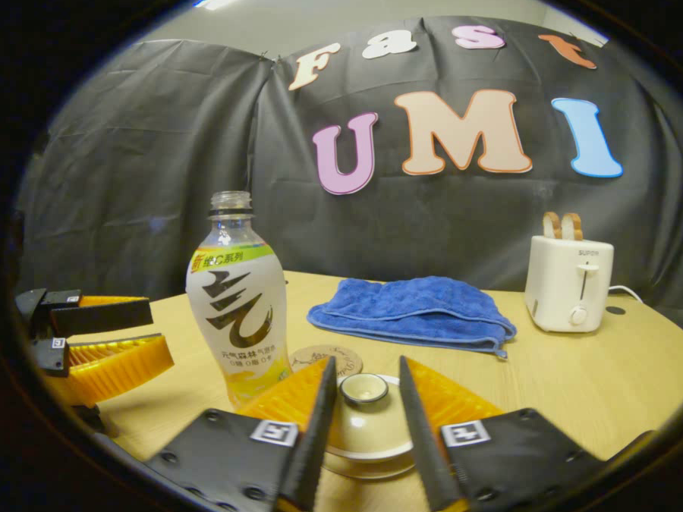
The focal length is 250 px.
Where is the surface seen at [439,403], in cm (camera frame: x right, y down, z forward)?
(3.9, 7.1, 7.8)

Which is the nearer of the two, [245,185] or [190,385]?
[190,385]

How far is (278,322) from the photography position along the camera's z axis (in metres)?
0.152

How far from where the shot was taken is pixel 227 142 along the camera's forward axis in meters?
0.934

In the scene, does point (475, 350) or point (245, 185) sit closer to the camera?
point (475, 350)

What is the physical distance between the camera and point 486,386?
0.186 meters

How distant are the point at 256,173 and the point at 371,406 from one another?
1.153 meters

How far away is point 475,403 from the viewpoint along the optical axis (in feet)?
0.234

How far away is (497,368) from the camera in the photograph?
0.213m

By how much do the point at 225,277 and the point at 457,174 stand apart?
640 mm

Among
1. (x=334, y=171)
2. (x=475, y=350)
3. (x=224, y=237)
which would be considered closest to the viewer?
(x=224, y=237)

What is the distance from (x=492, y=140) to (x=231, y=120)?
1119mm

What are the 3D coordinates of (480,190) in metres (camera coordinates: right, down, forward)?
(0.360, -0.203, 0.537)

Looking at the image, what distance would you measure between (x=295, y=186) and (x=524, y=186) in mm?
782

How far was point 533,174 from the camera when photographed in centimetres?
44.1

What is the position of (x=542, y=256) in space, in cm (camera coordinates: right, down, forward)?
(32.8, -0.2, 29.7)

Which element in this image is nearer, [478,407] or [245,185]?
[478,407]

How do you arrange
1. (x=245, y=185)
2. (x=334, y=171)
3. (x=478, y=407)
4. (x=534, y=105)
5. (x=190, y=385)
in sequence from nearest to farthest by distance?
(x=478, y=407) < (x=190, y=385) < (x=534, y=105) < (x=334, y=171) < (x=245, y=185)

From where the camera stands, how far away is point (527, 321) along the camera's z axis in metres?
0.314

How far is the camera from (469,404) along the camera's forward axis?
0.236 ft

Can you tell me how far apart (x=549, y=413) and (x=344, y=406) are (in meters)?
0.200

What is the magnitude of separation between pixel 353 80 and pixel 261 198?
0.691 m

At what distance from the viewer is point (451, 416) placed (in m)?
0.066
